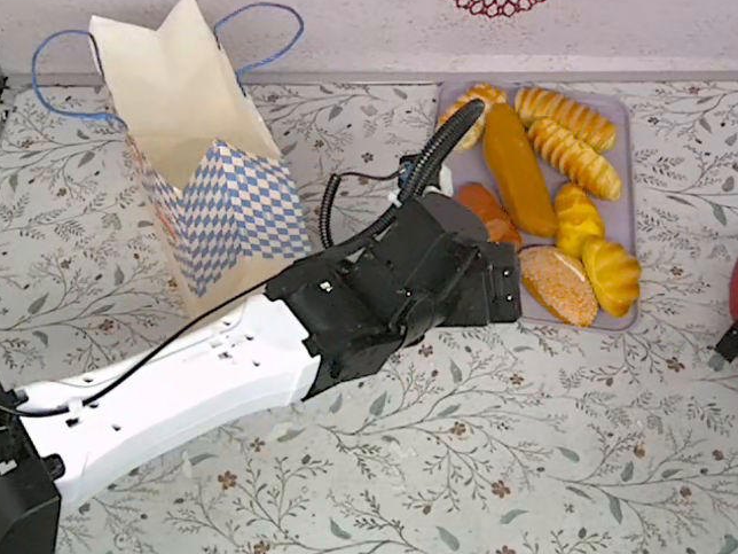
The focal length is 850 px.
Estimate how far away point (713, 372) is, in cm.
95.3
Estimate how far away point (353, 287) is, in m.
0.604
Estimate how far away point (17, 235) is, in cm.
106.7
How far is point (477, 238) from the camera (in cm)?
60.5
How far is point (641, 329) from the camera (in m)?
0.983
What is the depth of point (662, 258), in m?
1.049
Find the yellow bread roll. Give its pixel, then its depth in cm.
(614, 278), 96.6 cm
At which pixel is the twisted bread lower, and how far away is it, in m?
(589, 168), 1.064 m
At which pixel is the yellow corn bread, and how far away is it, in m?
(576, 223), 1.035 m
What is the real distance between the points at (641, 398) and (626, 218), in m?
0.239
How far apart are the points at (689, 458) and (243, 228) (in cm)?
52.5
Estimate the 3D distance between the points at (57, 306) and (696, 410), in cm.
73.2
